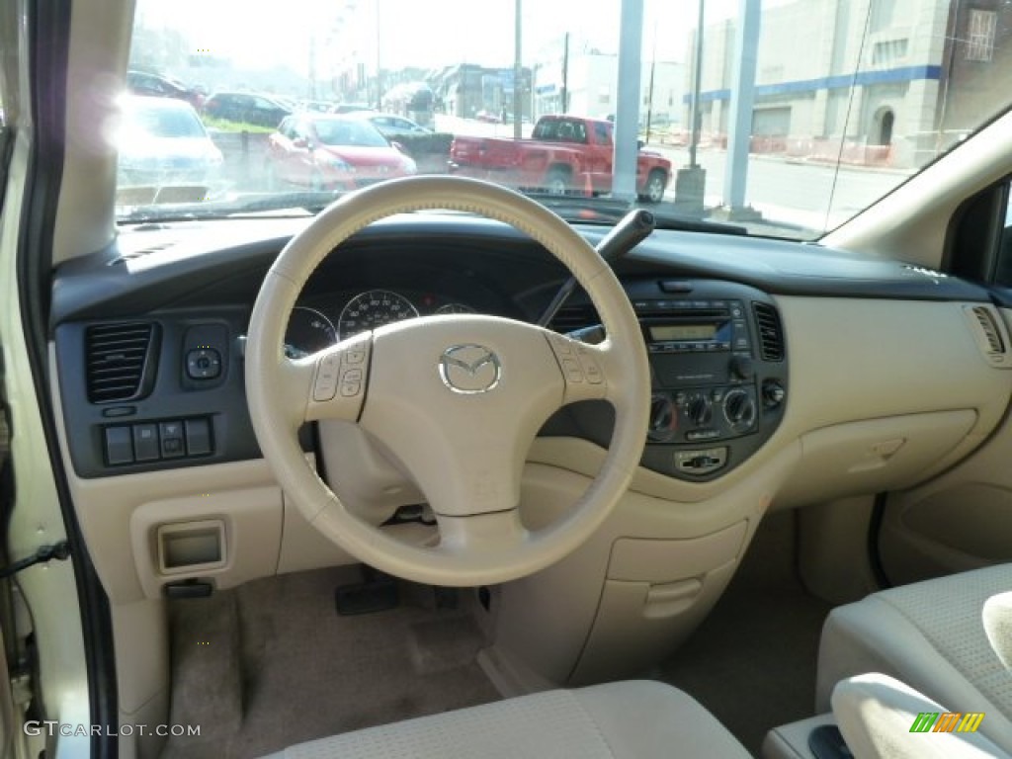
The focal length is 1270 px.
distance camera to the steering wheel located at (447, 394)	1.2m.
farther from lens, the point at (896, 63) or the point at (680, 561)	The point at (896, 63).
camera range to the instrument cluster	1.5m.
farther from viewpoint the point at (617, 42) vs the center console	The point at (617, 42).
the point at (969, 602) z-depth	1.4m.
